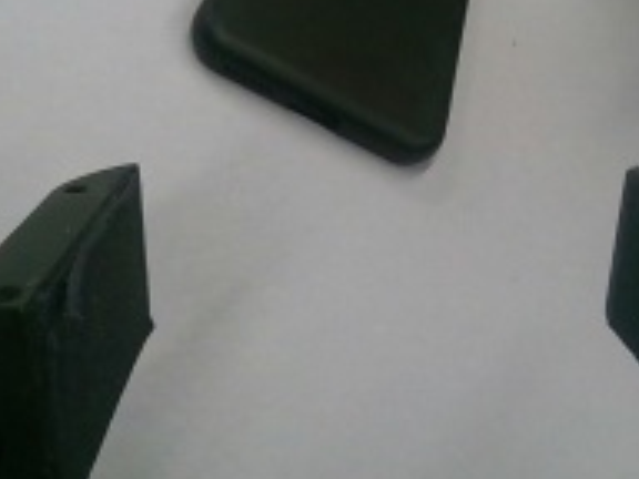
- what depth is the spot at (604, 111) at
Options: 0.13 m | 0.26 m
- 0.26 m
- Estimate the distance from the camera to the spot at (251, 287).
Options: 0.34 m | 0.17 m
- 0.17 m
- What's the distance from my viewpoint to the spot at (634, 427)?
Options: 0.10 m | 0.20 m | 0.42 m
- 0.20 m
